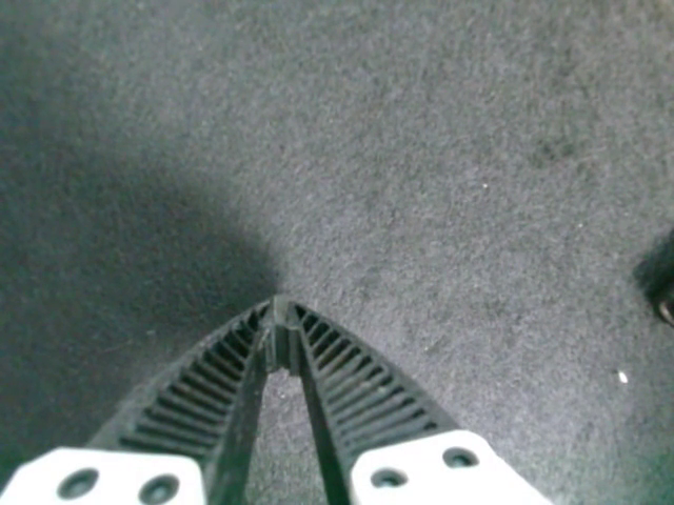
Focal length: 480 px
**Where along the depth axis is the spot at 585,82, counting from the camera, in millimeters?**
148mm

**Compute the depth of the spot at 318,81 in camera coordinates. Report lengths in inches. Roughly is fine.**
6in

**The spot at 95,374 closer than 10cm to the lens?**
no

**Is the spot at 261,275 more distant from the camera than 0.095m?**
yes

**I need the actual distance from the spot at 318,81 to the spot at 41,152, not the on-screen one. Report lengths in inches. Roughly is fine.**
3in

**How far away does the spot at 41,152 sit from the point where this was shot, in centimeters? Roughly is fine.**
13cm

